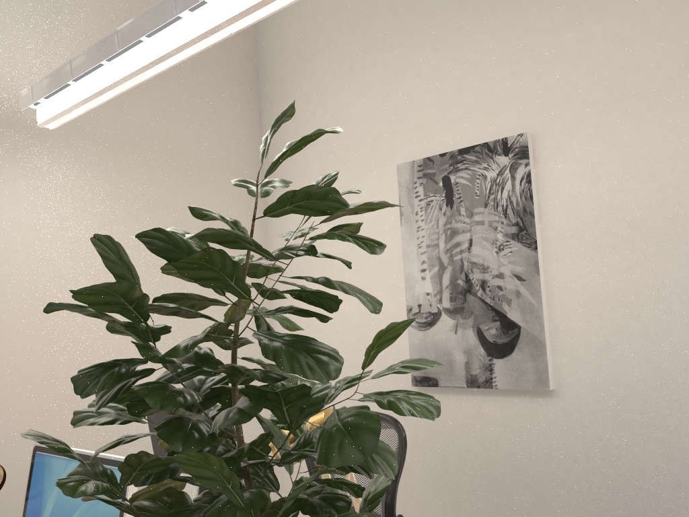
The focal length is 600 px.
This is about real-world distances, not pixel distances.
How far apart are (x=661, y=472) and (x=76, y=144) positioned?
303 cm

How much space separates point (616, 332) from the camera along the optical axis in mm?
2540

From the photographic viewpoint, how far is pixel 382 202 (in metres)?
0.68

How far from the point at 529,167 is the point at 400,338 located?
3.65 feet

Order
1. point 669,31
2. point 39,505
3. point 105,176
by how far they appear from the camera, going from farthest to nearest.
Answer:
1. point 105,176
2. point 669,31
3. point 39,505

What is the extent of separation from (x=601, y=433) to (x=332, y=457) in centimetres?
231

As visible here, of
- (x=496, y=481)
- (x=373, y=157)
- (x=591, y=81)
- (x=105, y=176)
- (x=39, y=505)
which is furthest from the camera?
(x=373, y=157)

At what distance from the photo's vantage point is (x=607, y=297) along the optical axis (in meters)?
2.57

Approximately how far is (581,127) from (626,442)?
4.50ft

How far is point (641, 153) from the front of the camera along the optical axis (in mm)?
2499

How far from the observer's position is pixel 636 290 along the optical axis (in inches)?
98.2

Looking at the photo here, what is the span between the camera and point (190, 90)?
355cm

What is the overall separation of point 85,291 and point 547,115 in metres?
2.53

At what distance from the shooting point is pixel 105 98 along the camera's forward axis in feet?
7.41

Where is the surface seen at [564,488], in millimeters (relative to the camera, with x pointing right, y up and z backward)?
(978, -982, -2656)

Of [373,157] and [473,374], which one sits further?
[373,157]

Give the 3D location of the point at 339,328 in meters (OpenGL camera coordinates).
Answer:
(-0.03, -0.35, -3.50)

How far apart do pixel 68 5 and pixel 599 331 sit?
2988 millimetres

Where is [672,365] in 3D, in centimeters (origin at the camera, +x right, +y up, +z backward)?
(132, -39, -240)

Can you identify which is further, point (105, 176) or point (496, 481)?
point (105, 176)

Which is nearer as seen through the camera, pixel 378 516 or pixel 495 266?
pixel 378 516

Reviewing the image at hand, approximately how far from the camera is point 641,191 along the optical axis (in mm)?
2495

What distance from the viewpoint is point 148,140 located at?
10.8ft
